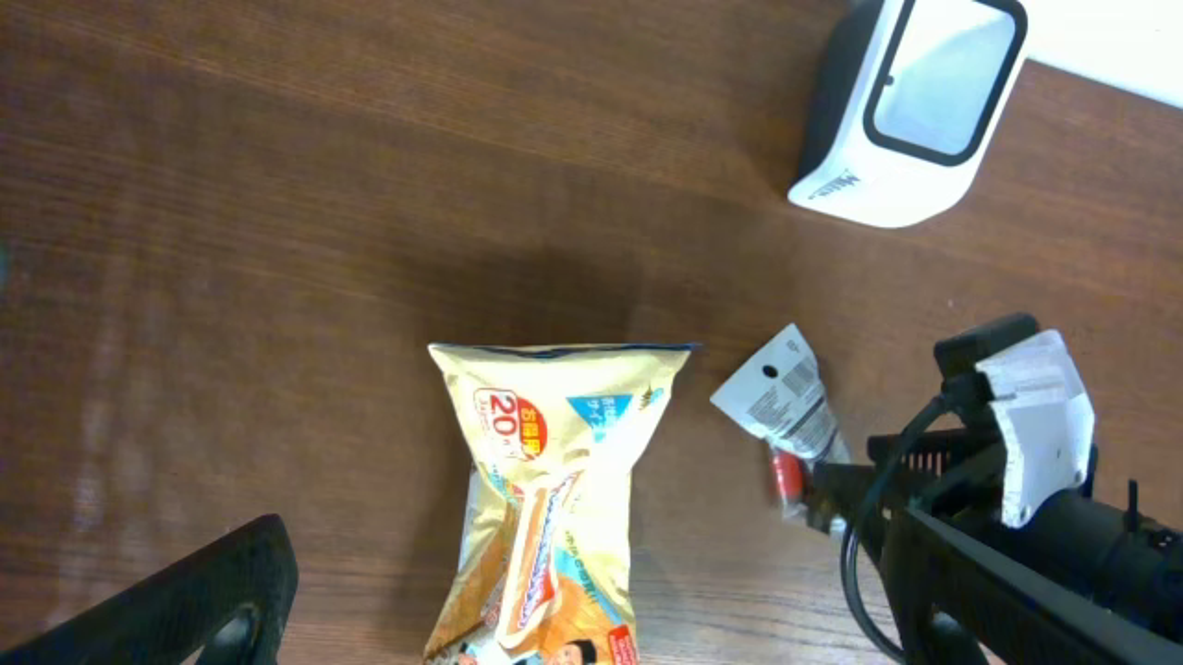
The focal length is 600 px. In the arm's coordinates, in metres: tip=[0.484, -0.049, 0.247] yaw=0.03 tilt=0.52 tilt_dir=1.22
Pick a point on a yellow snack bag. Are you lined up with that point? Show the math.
Yellow snack bag: pixel (561, 405)
Spot straight below the gripper: (507, 416)
Offset right in the picture ≈ 0.026 m
Offset up in the picture ≈ 0.004 m
Picture right, in the arm's axes = (cos(yaw), sin(yaw)) = (cos(0.03), sin(0.03)) = (1.000, 0.030)
Picture up, in the arm's axes = (-sin(yaw), cos(yaw)) = (-0.030, 1.000)
Move = offset right × picture right + offset up × picture up = 0.026 × (1.000, 0.030) + 0.004 × (-0.030, 1.000) = (0.026, 0.005) m
Goal = tip + move = (0.484, -0.049) + (0.026, 0.005) = (0.510, -0.044) m
Length of the move = √(0.026² + 0.005²) = 0.026 m
Lined up (within 0.02 m)? 0.026 ≥ 0.02, so no
